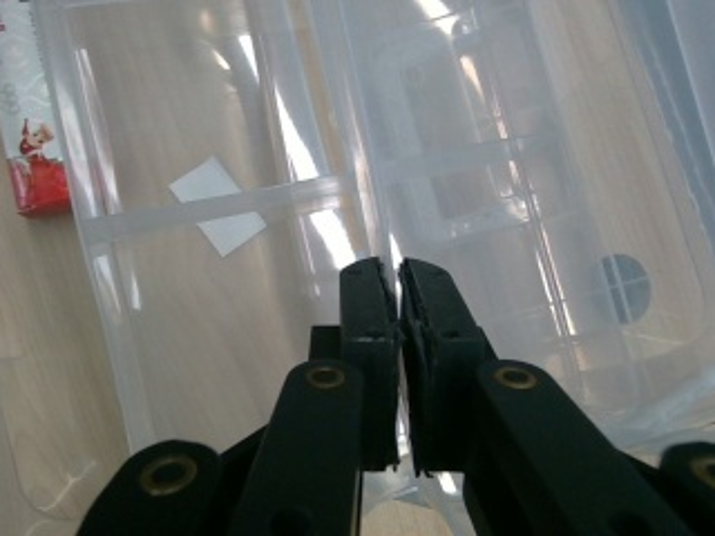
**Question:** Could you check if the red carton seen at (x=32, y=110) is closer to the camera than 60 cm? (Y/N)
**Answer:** Y

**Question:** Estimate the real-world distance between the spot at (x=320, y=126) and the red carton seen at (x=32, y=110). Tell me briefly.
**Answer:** About 16.0 cm, straight-line.

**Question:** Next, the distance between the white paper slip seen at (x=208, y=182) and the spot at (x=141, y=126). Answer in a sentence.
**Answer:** I get 4.9 cm.

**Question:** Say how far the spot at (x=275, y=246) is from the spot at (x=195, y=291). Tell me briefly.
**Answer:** Roughly 5.3 cm.

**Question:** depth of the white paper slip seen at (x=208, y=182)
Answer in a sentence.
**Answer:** Its depth is about 28.2 cm.

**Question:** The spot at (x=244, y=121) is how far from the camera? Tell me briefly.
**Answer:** Depth: 29.1 cm.

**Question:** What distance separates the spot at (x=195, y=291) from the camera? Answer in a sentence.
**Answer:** The depth is 27.5 cm.

